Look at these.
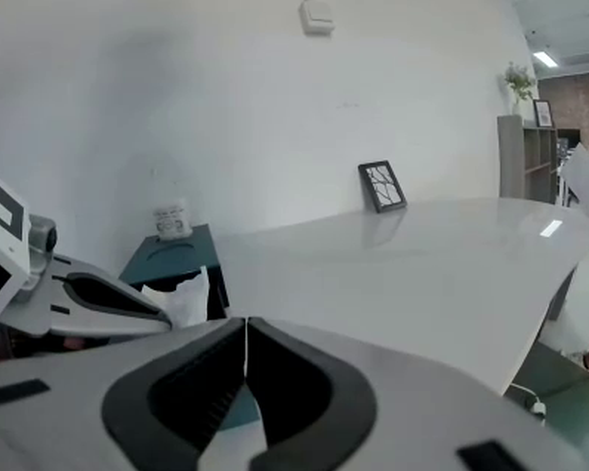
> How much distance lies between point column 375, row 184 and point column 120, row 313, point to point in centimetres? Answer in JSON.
{"result_cm": 68.1}
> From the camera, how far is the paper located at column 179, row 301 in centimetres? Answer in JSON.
{"result_cm": 18.3}
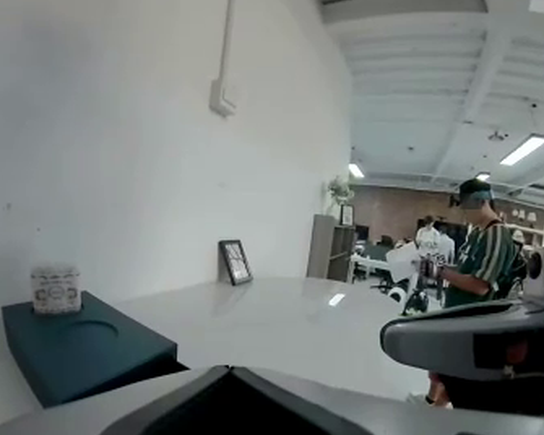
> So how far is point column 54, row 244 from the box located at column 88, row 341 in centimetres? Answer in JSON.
{"result_cm": 25.2}
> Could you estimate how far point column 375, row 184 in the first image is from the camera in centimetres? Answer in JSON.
{"result_cm": 66.4}
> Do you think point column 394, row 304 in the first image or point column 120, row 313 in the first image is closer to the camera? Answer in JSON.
{"result": "point column 120, row 313 in the first image"}
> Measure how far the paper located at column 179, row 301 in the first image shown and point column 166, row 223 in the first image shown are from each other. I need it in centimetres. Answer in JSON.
{"result_cm": 26.7}
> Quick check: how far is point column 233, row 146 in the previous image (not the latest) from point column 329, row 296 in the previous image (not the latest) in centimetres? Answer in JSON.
{"result_cm": 42.1}
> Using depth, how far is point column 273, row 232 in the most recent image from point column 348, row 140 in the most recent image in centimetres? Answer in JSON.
{"result_cm": 179.5}
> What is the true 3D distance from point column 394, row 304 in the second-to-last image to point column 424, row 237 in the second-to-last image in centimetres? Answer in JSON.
{"result_cm": 24.3}
